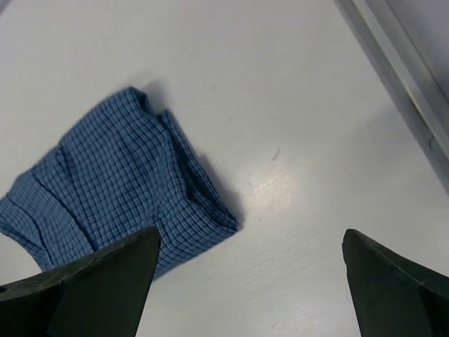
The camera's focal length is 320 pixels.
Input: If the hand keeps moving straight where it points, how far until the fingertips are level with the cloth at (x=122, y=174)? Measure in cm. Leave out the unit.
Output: 17.0
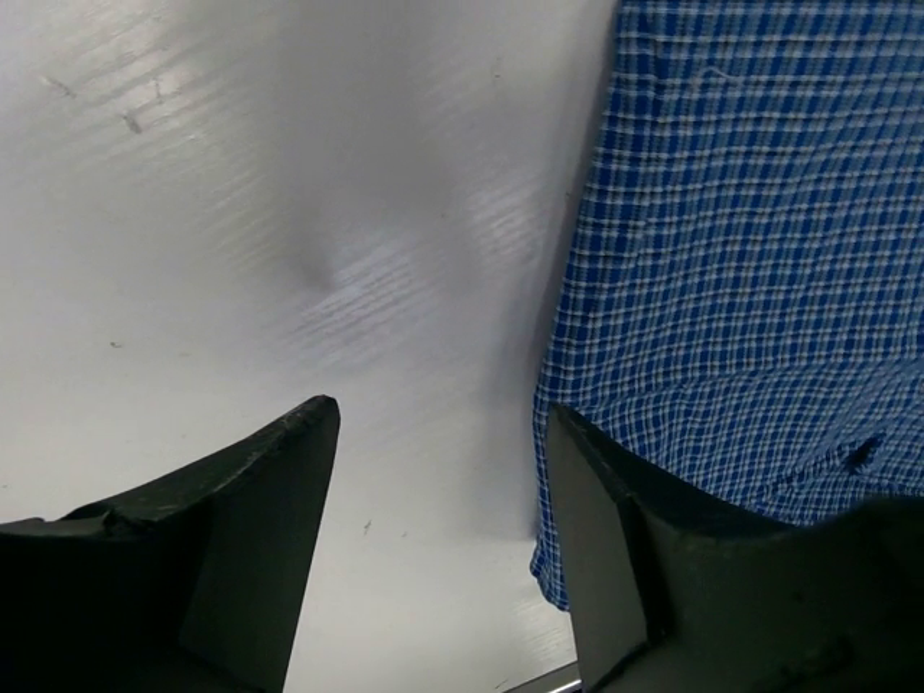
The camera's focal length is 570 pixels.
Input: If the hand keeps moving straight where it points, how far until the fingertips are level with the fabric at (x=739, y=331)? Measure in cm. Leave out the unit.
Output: 5.6
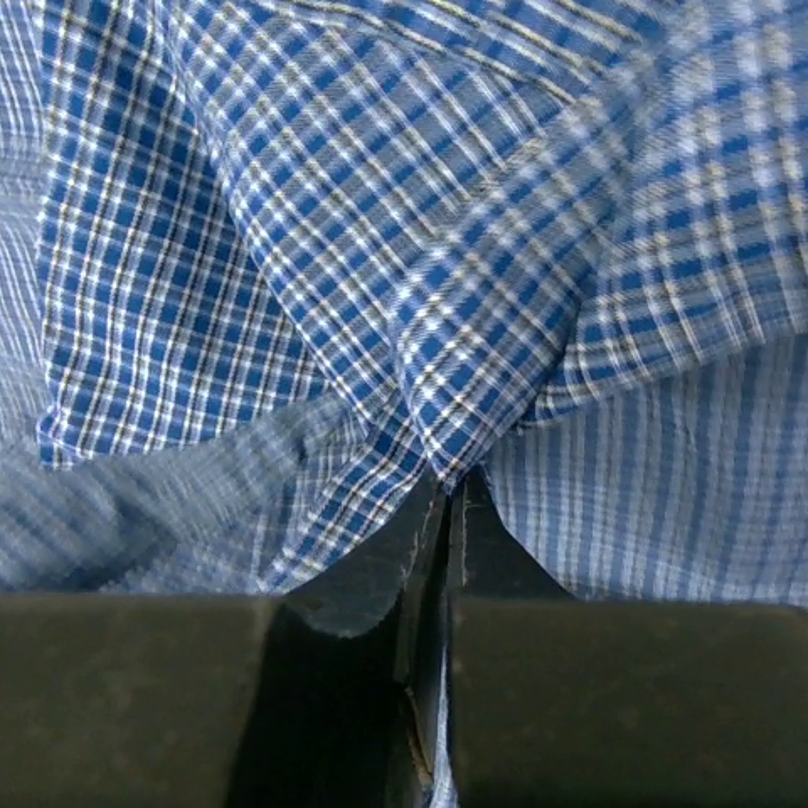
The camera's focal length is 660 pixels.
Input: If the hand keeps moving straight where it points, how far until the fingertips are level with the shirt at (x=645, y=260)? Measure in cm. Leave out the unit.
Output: 2.1
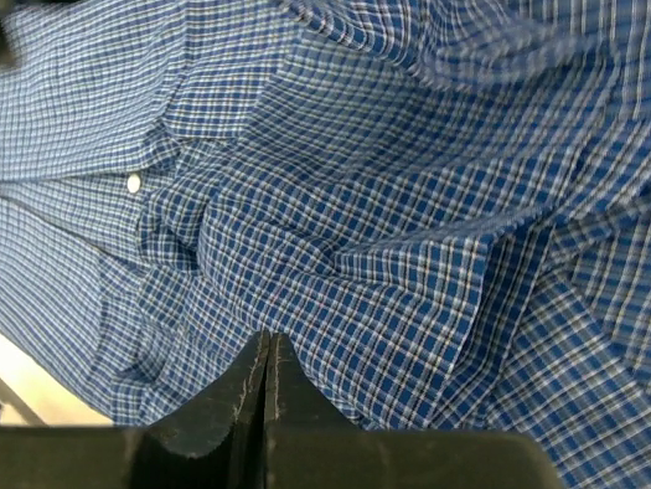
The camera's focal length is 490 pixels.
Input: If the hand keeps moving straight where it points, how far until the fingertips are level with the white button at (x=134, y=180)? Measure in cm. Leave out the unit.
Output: 18.6
